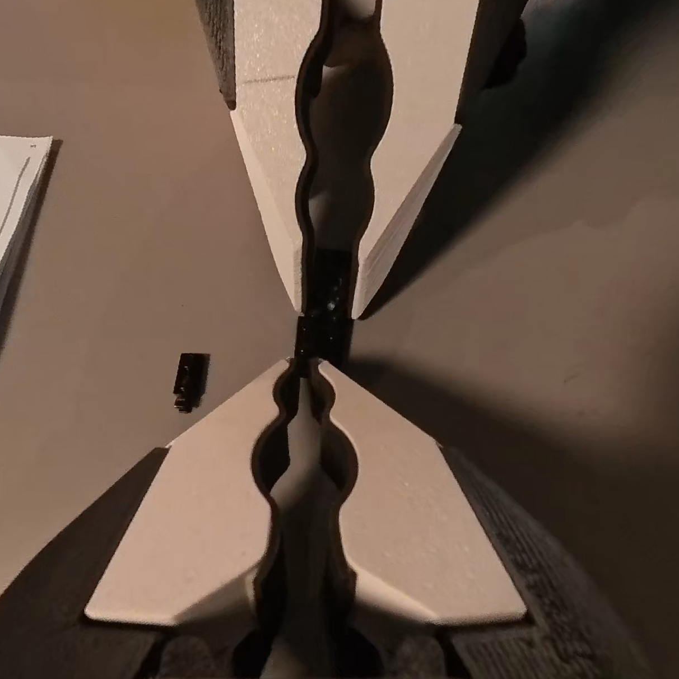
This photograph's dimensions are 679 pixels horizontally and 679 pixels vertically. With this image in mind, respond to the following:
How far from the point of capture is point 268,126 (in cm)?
14.4

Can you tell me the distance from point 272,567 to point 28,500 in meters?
0.120

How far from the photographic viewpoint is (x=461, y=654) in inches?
2.18

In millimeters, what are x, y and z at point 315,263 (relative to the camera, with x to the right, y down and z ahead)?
(-10, -27, 177)

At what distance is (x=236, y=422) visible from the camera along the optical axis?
3.94 inches

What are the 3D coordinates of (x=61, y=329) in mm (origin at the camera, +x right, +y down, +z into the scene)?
(-107, -3, 168)

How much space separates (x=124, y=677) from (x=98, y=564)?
0.064 ft

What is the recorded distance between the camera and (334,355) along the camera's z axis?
0.160m

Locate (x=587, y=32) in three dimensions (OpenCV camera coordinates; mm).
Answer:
(108, -133, 235)

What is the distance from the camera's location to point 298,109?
0.467 ft

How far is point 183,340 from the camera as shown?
16.6 centimetres

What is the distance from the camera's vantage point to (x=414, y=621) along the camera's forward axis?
60 millimetres

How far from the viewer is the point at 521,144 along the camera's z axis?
0.677ft

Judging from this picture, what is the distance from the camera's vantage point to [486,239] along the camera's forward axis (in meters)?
0.185
